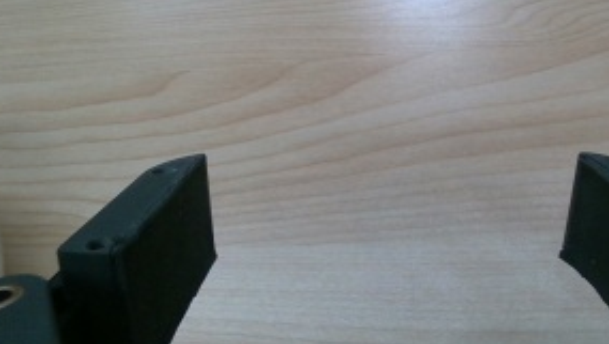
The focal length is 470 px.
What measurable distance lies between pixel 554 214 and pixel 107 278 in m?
0.131

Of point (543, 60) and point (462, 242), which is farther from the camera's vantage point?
point (543, 60)

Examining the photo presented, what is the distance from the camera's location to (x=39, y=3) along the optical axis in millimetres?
270

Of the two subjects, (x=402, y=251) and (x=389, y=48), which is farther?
(x=389, y=48)

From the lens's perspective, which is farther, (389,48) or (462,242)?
(389,48)

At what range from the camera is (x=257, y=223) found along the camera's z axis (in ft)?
0.540

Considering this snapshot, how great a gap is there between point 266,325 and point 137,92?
0.405 feet

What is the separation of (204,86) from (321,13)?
0.065 metres

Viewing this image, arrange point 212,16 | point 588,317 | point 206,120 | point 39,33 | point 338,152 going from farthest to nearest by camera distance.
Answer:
point 39,33 > point 212,16 > point 206,120 > point 338,152 > point 588,317

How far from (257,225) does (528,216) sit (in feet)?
0.297

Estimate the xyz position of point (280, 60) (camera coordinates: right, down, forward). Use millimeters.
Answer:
(-10, -50, 207)

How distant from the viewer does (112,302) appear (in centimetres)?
6.8

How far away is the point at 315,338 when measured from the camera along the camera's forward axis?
0.458ft

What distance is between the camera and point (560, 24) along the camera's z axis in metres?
0.185

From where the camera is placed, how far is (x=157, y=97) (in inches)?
8.25

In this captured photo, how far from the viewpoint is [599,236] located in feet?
0.263

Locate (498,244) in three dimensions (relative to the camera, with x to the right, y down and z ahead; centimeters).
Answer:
(6.1, 2.3, 14.2)

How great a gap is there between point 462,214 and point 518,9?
10.6 centimetres

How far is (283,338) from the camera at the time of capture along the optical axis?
142 millimetres

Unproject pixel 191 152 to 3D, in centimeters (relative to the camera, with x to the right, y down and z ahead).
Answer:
(-4.4, -0.8, 18.8)

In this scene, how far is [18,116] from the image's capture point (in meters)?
0.220

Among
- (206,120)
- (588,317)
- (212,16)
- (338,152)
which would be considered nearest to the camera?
(588,317)

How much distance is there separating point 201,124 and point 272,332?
9.1 cm
